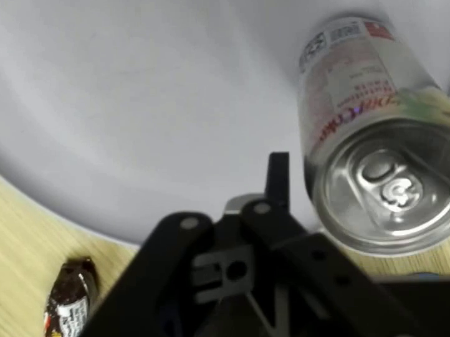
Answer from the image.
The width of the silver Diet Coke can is 5 cm.
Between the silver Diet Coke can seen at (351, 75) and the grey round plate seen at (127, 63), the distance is 13 cm.
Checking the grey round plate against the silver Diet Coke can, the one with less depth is the silver Diet Coke can.
